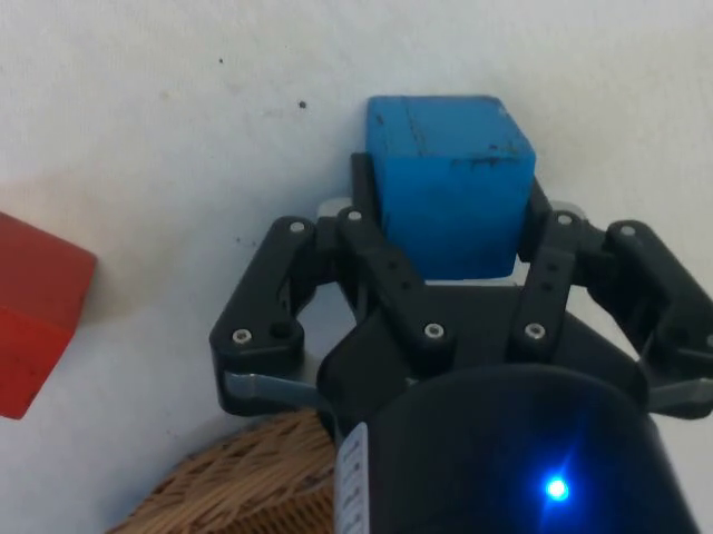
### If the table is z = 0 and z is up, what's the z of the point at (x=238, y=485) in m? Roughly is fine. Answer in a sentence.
It's 0.06 m up.

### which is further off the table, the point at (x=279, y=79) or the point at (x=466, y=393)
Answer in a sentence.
It's the point at (x=466, y=393).

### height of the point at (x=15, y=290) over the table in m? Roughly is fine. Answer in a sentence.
Its height is 0.04 m.

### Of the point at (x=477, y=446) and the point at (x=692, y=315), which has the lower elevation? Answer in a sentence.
It's the point at (x=692, y=315).

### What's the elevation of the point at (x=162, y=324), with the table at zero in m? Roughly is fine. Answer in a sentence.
Its height is 0.00 m.

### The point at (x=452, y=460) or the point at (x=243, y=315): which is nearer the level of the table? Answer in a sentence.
The point at (x=243, y=315) is lower.

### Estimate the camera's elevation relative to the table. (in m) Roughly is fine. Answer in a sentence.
It's 0.24 m up.

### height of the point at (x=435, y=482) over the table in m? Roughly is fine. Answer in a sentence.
Its height is 0.17 m.

